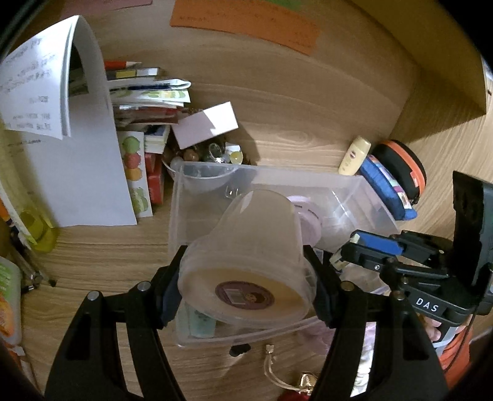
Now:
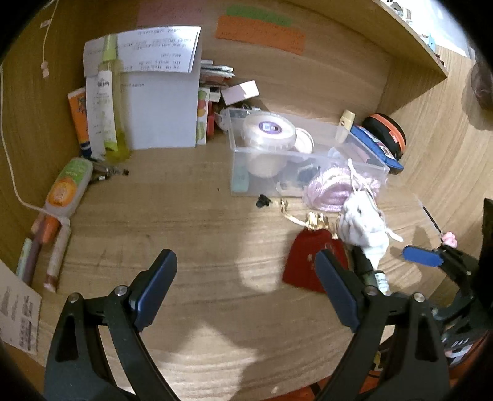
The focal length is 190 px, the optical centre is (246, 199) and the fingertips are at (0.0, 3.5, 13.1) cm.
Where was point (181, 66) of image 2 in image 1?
[53, 124]
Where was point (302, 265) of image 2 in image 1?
out of view
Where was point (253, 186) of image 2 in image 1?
[222, 329]
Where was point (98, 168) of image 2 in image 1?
[25, 271]
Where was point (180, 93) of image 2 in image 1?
[91, 151]
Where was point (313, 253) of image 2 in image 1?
out of view
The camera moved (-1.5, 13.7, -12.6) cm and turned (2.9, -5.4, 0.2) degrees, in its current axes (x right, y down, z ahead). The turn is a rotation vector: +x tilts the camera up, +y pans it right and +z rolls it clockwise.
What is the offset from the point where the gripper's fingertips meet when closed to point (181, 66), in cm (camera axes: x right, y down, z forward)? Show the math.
In image 1: (53, 124)
Lens distortion: too large to triangulate
Depth ≈ 19.3 cm
Right of the camera ≈ -8.5 cm
Down from the camera ≈ -17.4 cm
Offset = (right, down, depth) − fingertips = (-8.5, -17.4, 19.3) − (0.0, 3.5, 13.1) = (-8.5, -20.9, 6.2) cm
Between the fingers? no
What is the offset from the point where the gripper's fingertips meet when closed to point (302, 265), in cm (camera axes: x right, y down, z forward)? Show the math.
In image 1: out of view, so can't triangulate
Depth ≈ 17.6 cm
Right of the camera ≈ 5.6 cm
Down from the camera ≈ 6.5 cm
Offset = (right, down, depth) − fingertips = (5.6, 6.5, 17.6) − (0.0, 3.5, 13.1) = (5.6, 3.0, 4.5) cm
Between the fingers? no
